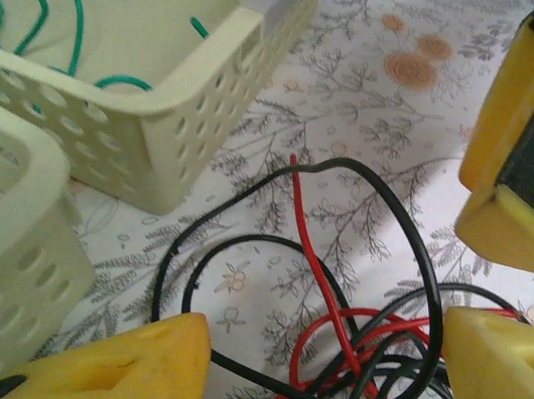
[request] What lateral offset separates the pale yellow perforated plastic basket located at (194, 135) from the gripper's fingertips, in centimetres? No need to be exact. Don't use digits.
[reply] Five centimetres left
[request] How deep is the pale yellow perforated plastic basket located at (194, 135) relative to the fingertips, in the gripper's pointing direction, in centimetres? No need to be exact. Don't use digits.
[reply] Nine centimetres
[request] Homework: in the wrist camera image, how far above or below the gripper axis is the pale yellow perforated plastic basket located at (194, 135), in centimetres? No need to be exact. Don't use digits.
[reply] Two centimetres up
